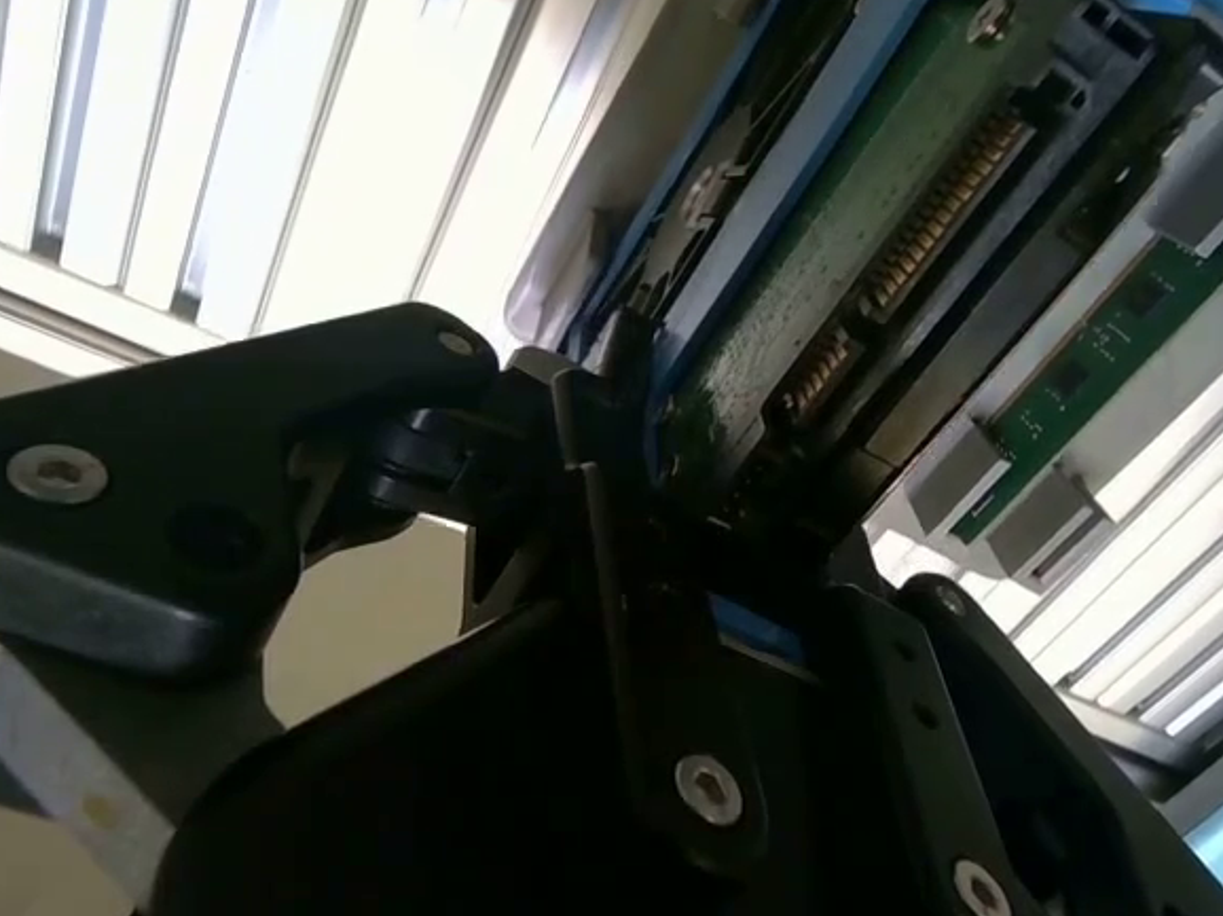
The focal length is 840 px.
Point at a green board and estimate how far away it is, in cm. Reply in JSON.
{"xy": [1173, 282], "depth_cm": 22.9}
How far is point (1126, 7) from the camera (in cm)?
8.3
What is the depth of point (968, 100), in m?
0.089
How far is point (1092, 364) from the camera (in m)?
0.245
